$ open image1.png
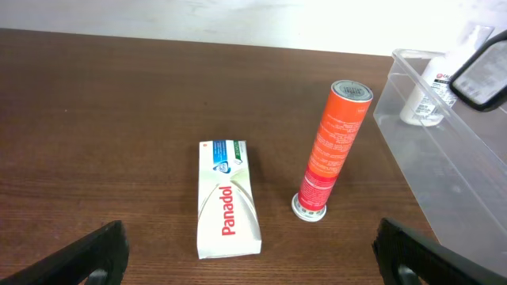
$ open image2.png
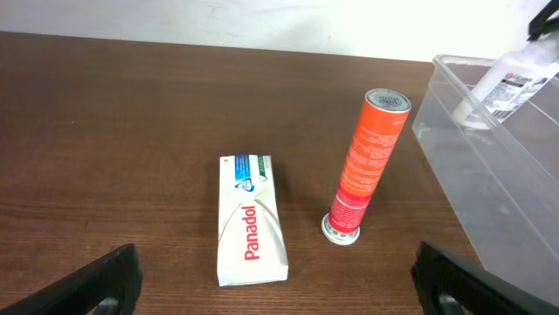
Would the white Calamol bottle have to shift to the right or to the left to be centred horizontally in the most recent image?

left

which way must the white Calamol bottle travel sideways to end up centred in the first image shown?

left

